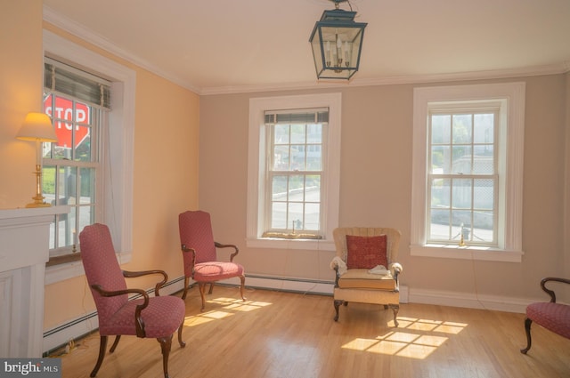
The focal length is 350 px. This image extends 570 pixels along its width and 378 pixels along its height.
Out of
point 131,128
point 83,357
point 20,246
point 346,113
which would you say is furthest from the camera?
point 346,113

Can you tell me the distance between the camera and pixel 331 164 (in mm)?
4934

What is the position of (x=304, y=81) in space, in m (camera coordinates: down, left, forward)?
(-1.51, -0.27, 4.96)

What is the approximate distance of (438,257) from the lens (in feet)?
15.1

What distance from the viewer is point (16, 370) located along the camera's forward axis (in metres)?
2.37

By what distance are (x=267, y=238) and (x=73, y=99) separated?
118 inches

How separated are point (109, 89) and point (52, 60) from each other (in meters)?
0.74

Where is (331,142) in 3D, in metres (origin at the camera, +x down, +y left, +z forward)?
(-0.65, -0.65, 4.94)

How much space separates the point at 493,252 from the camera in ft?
14.5

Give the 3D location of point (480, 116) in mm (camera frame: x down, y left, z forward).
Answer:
(-954, -2586, 4688)

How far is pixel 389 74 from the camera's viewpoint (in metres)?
4.56

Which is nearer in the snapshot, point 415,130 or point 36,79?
point 36,79

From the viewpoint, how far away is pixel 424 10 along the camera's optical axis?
2.93 m

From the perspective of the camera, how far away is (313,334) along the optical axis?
11.8 ft

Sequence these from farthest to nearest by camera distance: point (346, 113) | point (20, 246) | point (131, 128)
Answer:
point (346, 113) → point (131, 128) → point (20, 246)

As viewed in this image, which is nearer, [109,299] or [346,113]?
[109,299]

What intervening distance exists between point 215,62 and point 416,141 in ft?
9.01

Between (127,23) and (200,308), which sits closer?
(127,23)

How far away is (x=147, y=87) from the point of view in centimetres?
432

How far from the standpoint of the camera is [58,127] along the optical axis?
3400 millimetres

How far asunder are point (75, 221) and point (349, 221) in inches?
130

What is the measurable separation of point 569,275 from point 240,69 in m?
4.64

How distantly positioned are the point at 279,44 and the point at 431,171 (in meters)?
2.66
